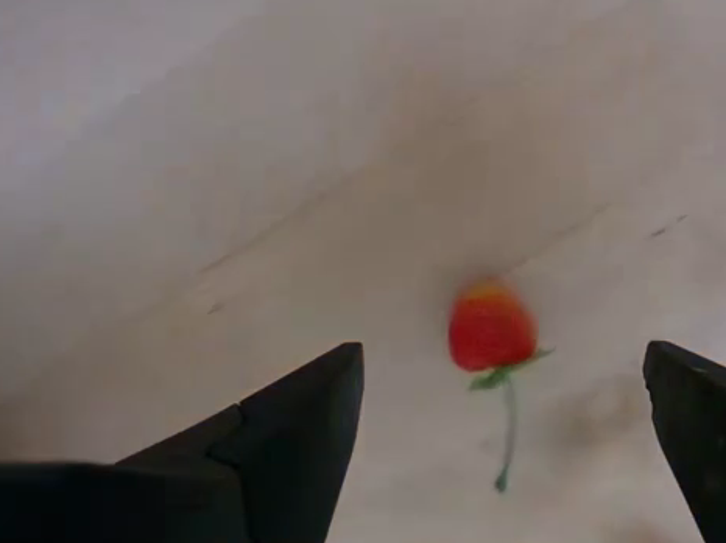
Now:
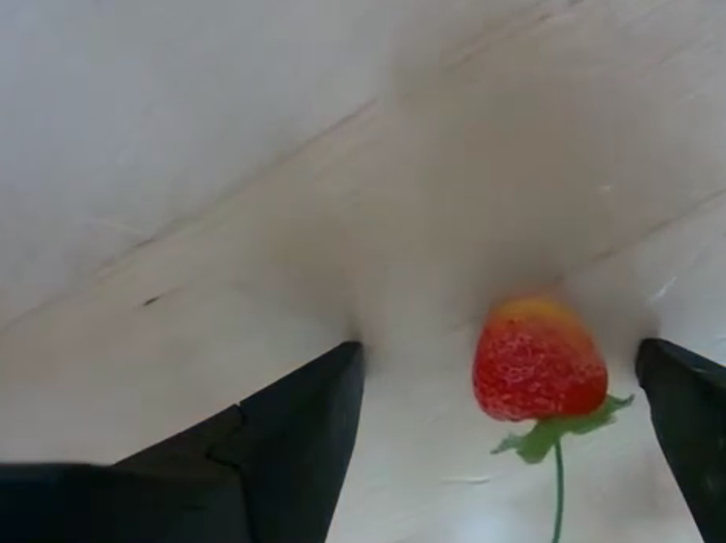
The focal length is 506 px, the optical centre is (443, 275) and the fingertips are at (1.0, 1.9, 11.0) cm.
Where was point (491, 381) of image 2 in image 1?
[459, 339]
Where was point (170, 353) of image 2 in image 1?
[227, 345]
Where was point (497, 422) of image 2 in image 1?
[466, 372]
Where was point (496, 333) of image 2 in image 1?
[461, 308]
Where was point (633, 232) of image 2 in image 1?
[549, 238]
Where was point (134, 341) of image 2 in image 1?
[201, 337]
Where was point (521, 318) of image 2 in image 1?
[478, 297]
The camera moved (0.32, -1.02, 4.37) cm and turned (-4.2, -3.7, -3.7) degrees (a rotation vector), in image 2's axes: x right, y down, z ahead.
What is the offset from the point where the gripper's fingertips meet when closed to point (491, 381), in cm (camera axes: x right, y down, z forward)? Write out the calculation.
Same point in image 1: (459, 339)
Lens distortion: small
Corrected for the turn = (459, 339) rotated by (4.2, 3.7, 3.7) degrees = (489, 304)
Shift in y = 304 − 381 = -77 px
Pixels from centre = 304 − 275 = 29 px
Depth = (focal length × move down − pixels from centre × move ahead) / shift = (506 × (-1.02) − 29 × 4.37) / (-77) = (-516.12 − 126.73) / (-77) = -642.85 / (-77) = 8.3 cm
Right of the camera = (x − centre x) × depth / focal length = (491 − 443) × 8.3 / 506 = 0.8 cm
Down from the camera = (y − centre y) × depth / focal length = (381 − 275) × 8.3 / 506 = 1.7 cm
From the fingertips = (right, down, depth) − fingertips = (0.8, 1.7, 8.3) − (1.0, 1.9, 11.0) = (-0.2, -0.2, -2.7) cm
Between the fingers? maybe
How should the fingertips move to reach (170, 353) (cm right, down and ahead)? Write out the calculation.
Same point in image 1: (227, 345)
Lens distortion: small
Corrected for the turn = (227, 345) rotated by (4.2, 3.7, 3.7) degrees = (263, 294)
Shift in x = 263 − 170 = 93 px
Pixels from centre = 263 − 443 = -180 px
Depth = (focal length × move right − pixels from centre × move ahead) / shift = (506 × 0.32 − (-180) × 4.37) / 93 = (161.92 − (-786.6)) / 93 = 948.52 / 93 = 10.2 cm
Right of the camera = (x − centre x) × depth / focal length = (170 − 443) × 10.2 / 506 = -5.5 cm
Down from the camera = (y − centre y) × depth / focal length = (353 − 275) × 10.2 / 506 = 1.6 cm
From the fingertips = (right, down, depth) − fingertips = (-5.5, 1.6, 10.2) − (1.0, 1.9, 11.0) = (-6.5, -0.3, -0.8) cm
Between the fingers? no
